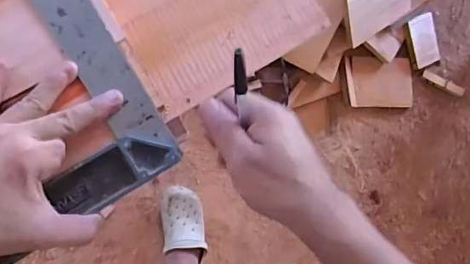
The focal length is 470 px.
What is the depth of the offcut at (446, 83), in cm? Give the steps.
Edge pixels: (422, 72), (464, 94)
Physical size ~ 14.1 cm
Size in the image = sqrt((464 - 422)**2 + (94 - 72)**2) = 47 px
Distance from the camera = focal length * physical size / size in the image = 470 * 14.1 / 47 = 141.0 cm
